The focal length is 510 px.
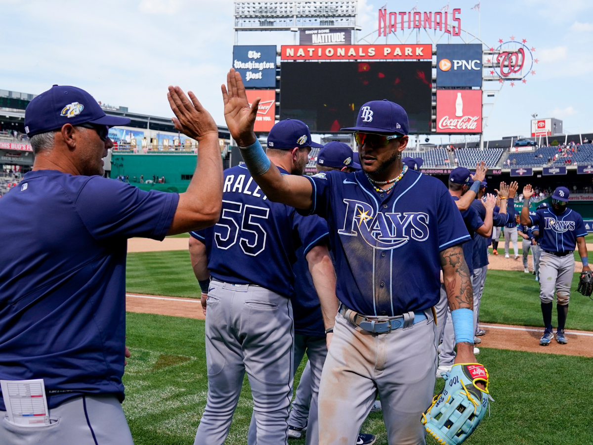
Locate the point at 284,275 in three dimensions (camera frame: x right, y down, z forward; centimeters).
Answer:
(-8, 33, 320)

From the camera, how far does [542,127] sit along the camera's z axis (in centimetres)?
6231

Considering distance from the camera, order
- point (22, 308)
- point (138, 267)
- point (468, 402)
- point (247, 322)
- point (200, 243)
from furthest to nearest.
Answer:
point (138, 267)
point (200, 243)
point (247, 322)
point (468, 402)
point (22, 308)

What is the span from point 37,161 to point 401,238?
1.77m

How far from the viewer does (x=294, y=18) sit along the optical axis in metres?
44.4

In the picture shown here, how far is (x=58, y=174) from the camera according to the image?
2066mm

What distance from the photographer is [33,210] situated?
197 centimetres

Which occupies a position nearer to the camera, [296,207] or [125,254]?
[125,254]

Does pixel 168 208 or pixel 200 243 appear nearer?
pixel 168 208

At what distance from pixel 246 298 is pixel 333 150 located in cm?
176

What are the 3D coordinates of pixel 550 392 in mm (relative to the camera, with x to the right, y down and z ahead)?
(2648, 1773, 5324)

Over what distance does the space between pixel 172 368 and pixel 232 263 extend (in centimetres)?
339

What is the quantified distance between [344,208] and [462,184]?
380 cm

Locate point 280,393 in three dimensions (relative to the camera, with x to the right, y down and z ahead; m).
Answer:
(-0.10, 1.06, 3.18)

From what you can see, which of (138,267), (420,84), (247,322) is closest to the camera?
(247,322)

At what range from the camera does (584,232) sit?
7977 mm

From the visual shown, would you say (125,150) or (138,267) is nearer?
(138,267)

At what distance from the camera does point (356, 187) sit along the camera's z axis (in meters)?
2.89

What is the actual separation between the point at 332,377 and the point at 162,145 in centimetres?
5267

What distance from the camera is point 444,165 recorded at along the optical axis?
142ft

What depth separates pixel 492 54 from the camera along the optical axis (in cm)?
3994

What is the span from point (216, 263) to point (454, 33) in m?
41.8

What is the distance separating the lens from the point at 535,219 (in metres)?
8.43
